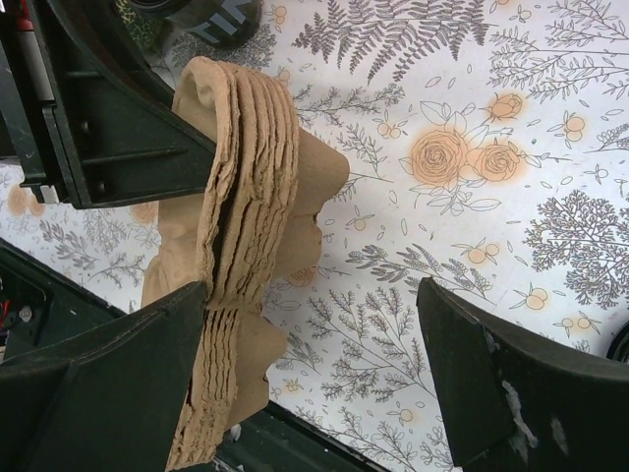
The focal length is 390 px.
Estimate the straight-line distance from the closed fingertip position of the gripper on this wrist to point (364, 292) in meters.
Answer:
0.16

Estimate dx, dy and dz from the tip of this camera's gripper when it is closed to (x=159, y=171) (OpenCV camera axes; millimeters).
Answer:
(-79, -55, 50)

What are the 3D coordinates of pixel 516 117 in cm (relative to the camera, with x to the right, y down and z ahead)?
(14.0, -8.5, 26.6)

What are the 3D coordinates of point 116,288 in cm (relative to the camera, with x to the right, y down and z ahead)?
(-21.1, 5.1, 40.8)

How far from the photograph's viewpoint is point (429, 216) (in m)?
0.29

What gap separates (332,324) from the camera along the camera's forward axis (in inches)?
12.33

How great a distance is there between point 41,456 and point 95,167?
6.13 inches

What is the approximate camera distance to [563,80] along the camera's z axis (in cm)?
25.6

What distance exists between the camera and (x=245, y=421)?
344 millimetres

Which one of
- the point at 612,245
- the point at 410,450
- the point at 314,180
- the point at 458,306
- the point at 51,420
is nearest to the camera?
the point at 51,420

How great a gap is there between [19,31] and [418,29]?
0.837ft

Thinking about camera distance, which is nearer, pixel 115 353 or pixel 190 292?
pixel 115 353

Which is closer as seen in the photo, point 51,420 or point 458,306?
point 51,420

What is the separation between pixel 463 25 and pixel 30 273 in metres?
0.53

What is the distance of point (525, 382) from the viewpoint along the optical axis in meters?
0.07

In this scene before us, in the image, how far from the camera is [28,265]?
46.9 centimetres

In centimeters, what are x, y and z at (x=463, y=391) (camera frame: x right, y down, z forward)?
(4.0, 4.1, 10.3)

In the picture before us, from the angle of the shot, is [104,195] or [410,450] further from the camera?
[410,450]

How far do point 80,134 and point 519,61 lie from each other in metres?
0.28

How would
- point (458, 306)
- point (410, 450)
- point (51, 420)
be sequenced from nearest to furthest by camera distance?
point (51, 420) → point (458, 306) → point (410, 450)

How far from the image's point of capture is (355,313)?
306 mm

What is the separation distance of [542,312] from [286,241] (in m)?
0.19

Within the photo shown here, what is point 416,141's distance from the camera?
292 mm

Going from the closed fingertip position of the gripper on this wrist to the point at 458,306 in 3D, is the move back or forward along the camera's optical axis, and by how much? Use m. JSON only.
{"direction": "back", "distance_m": 0.037}

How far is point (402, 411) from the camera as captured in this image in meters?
0.29

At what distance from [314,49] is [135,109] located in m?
0.20

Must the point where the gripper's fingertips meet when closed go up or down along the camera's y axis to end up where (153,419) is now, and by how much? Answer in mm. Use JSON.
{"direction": "down", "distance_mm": 28}
